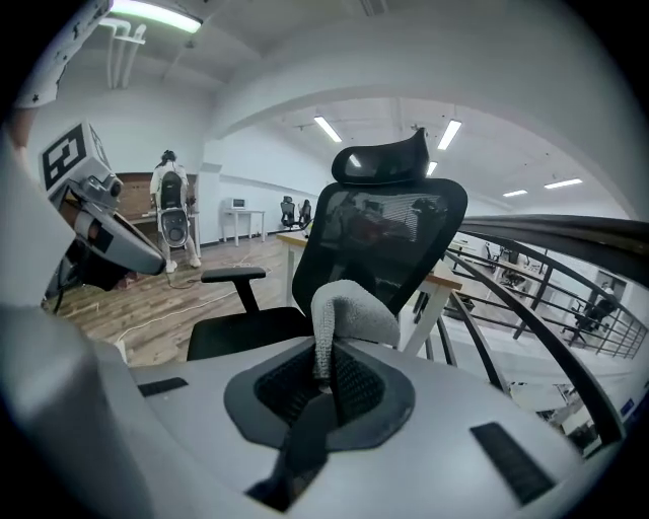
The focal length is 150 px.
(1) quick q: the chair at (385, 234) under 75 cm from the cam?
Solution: yep
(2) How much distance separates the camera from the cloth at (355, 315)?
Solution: approximately 10.7 cm
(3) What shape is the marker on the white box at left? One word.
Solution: Square
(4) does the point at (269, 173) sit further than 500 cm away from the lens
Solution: nope
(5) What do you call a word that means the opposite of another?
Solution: An antonym
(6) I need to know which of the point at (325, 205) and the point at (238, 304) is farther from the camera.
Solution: the point at (238, 304)
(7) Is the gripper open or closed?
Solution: Closed, on the cloth
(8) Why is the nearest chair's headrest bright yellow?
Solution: The nearest chair's headrest is black, not yellow.
